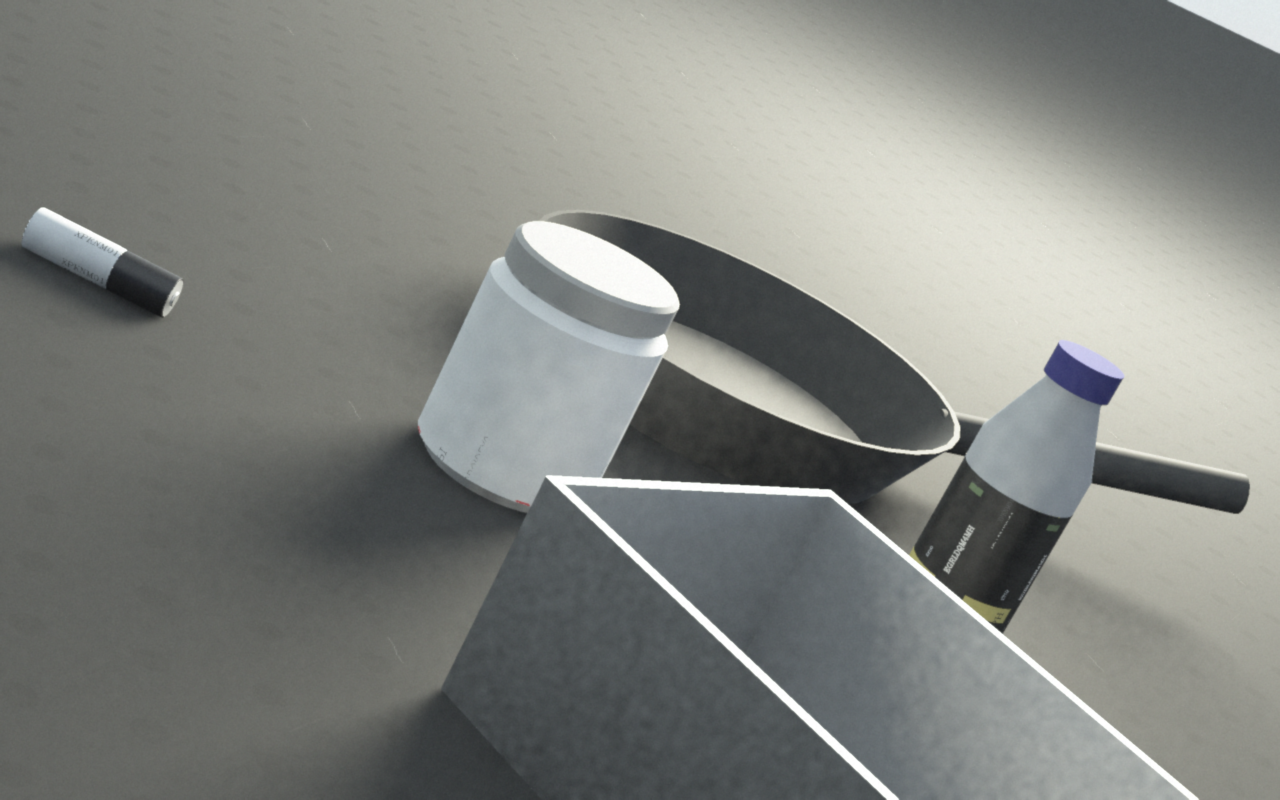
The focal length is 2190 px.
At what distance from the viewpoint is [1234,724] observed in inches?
41.15

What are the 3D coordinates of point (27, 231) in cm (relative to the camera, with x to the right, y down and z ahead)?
(-25.0, -6.9, 89.2)

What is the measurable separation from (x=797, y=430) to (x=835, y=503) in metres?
0.200

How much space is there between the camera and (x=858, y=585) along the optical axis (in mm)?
798

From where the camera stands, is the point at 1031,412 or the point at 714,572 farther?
the point at 1031,412

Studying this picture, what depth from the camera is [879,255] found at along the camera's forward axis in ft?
5.226

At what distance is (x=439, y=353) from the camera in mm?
1010

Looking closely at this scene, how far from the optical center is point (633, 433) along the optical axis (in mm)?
1031

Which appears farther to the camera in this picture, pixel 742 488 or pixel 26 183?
pixel 26 183

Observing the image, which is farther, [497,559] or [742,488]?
[497,559]

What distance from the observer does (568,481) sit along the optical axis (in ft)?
2.321

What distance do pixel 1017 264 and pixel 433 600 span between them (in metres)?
1.090

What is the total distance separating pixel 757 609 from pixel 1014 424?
0.148 meters

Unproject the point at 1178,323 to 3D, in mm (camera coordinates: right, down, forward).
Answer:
(462, -66, 1873)

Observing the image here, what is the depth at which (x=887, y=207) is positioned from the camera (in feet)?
5.768

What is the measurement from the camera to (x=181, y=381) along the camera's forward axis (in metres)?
0.855

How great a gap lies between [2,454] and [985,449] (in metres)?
0.391
